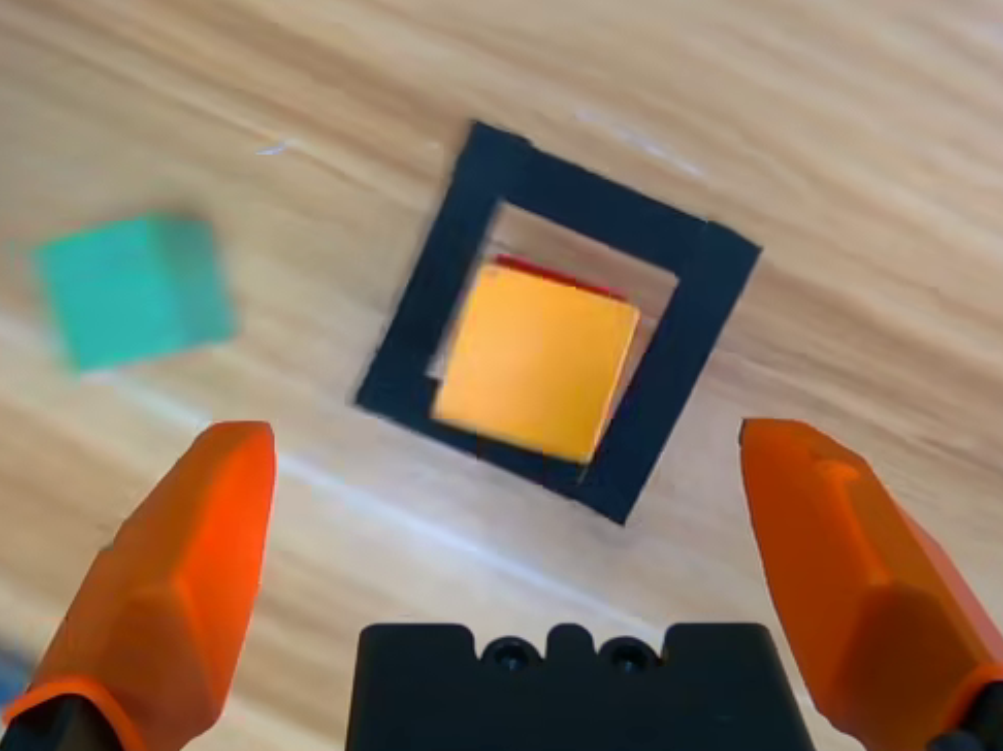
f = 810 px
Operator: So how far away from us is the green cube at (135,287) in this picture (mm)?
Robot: 239 millimetres.
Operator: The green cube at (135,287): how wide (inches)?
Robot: 2.1 inches.
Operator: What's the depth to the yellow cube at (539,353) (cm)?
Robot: 18.9 centimetres.
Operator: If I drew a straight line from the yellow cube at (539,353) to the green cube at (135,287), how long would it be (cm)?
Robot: 12.8 centimetres.
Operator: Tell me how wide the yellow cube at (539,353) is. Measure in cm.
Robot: 4.0 centimetres.
